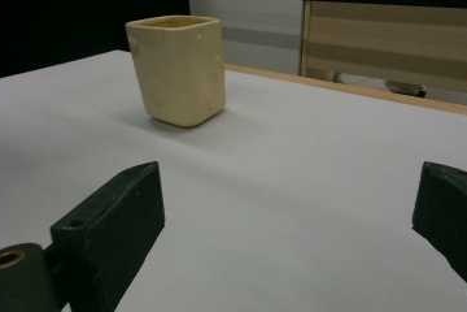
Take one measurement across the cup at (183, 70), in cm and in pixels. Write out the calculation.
Real size ≈ 9.6 cm
Endpoints: (136, 74), (223, 67)
Size in pixels = √((223 - 136)² + (74 - 67)²) = 87 px
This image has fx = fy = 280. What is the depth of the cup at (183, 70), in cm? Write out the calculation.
Depth = focal length · real size / size in pixels = 280 · 9.6 / 87 = 30.9 cm
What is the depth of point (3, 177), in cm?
25.4
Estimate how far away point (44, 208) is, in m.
0.220
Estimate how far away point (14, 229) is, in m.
0.202
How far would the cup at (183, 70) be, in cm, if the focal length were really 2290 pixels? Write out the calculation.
Depth = focal length · real size / size in pixels = 2290 · 9.6 / 87 = 252.7 cm
